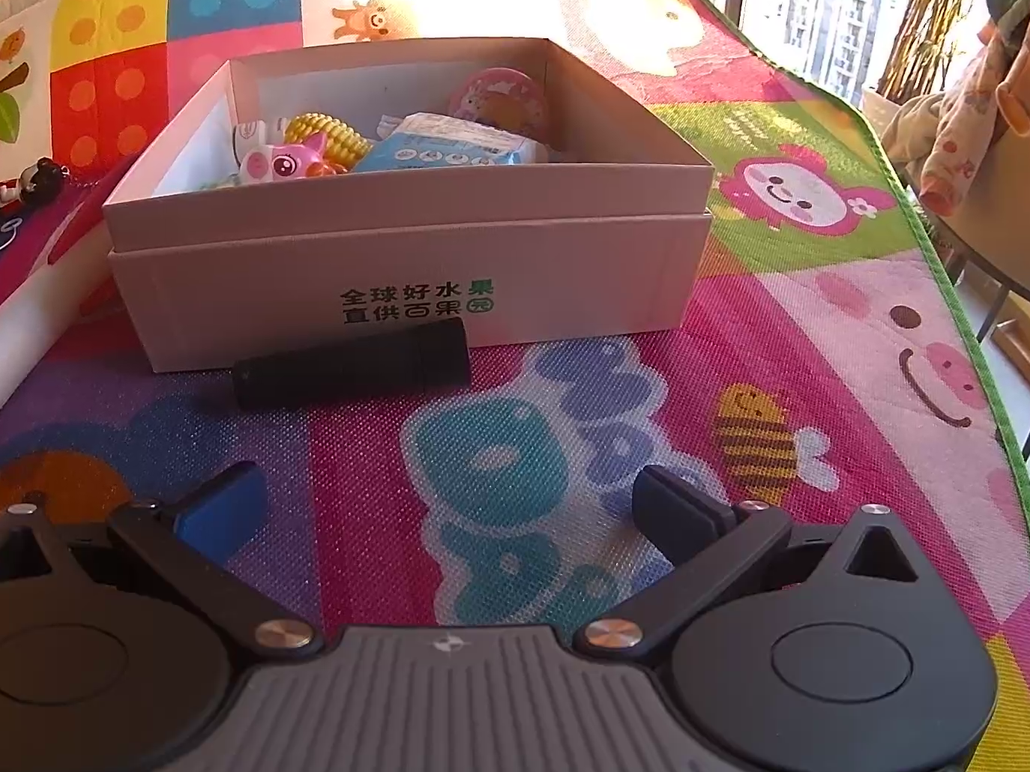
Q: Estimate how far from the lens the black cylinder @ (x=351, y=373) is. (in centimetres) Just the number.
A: 17.2
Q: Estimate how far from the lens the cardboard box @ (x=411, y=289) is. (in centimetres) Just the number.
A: 17.4
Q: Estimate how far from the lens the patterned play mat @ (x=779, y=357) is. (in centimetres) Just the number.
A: 19.4
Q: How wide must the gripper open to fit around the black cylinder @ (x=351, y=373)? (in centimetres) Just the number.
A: 1.9
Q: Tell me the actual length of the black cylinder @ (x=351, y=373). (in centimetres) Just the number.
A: 7.5
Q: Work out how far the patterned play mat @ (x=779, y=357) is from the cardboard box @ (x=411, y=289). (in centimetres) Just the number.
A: 14.6
